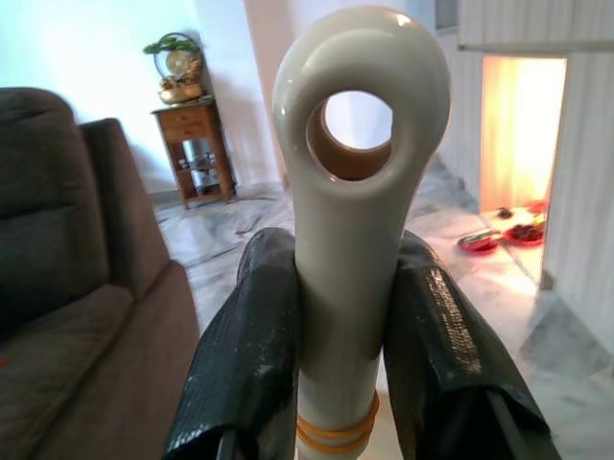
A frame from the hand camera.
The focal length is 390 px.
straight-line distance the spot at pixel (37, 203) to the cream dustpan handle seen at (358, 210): 913 millimetres
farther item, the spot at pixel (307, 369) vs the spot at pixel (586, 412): the spot at pixel (586, 412)
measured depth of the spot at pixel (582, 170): 1160 millimetres
